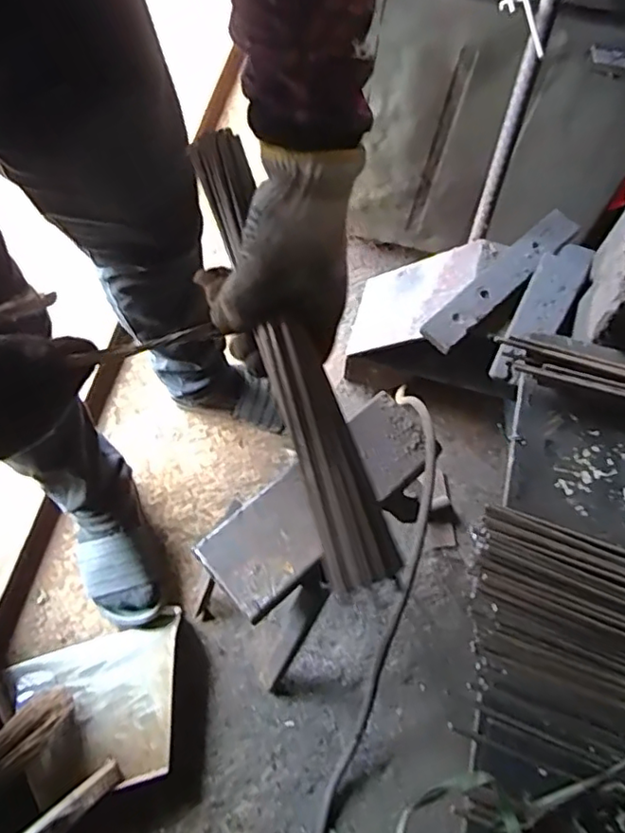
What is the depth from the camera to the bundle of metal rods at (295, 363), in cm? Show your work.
Edge pixels: (219, 130), (372, 586)
Physical size across the line of sight ~ 31.4 cm
Size in the image = sqrt((372 - 219)**2 + (586 - 130)**2) = 481 px
Focal length ~ 610 px
Depth = focal length * physical size / size in the image = 610 * 31.4 / 481 = 39.8 cm
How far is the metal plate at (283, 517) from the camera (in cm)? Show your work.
Edge pixels: (220, 587), (419, 423)
Physical size across the line of sight ~ 28.5 cm
Size in the image = sqrt((419 - 220)**2 + (587 - 423)**2) = 258 px
Depth = focal length * physical size / size in the image = 610 * 28.5 / 258 = 67.4 cm
